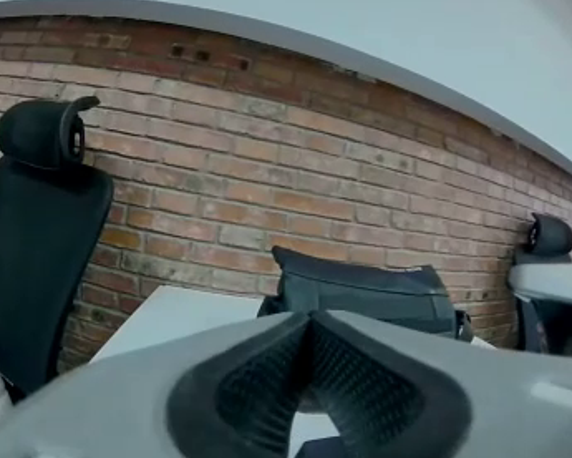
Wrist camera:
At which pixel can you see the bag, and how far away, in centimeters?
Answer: <363, 291>, 36 centimeters
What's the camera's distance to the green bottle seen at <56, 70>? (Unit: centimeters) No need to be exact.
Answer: I don't see any green bottle in this image.
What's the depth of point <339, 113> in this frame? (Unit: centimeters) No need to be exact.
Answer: The distance between the lens and point <339, 113> is 66 centimeters.
